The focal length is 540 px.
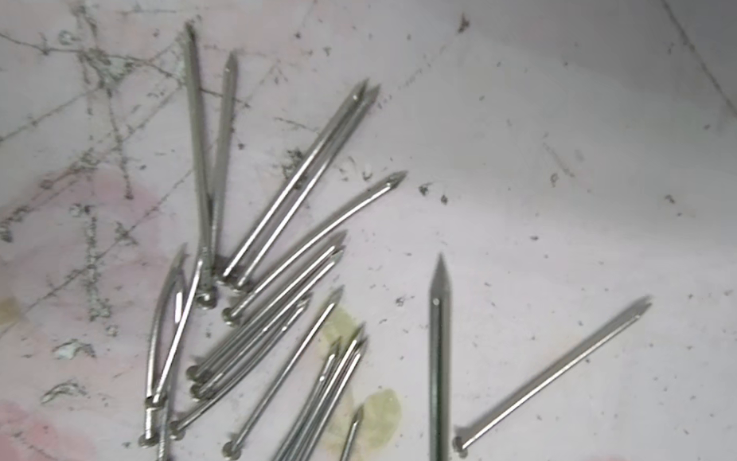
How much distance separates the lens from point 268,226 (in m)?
0.174

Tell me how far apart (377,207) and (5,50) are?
4.90 inches

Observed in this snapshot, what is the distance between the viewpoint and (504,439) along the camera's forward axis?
17.0 centimetres

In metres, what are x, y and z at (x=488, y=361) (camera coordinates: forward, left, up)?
(0.165, -0.039, -0.039)

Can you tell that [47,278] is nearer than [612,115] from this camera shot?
No

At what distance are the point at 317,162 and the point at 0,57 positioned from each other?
105 mm

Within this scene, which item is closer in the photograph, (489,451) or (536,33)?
(536,33)

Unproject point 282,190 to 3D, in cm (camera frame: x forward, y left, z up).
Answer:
(16.7, 2.4, 1.1)

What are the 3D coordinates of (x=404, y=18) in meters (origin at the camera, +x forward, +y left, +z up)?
(0.146, -0.011, 0.053)

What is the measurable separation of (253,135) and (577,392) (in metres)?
0.124

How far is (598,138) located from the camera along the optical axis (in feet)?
0.458

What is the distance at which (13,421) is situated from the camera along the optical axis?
0.742 feet

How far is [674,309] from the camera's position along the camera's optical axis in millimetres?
145

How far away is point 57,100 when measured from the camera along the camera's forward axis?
18.3 centimetres

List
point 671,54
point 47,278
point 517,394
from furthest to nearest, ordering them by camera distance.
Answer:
point 47,278, point 517,394, point 671,54

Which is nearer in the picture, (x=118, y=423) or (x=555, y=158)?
(x=555, y=158)

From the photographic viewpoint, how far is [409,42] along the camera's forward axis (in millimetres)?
148

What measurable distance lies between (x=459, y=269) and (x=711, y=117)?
0.257 feet

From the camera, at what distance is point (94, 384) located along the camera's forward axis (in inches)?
8.28

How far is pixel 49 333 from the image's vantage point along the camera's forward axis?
0.687ft

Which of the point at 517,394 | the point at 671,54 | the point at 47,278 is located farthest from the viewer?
the point at 47,278

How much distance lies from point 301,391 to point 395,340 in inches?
1.56

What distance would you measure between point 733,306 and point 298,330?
0.133 m
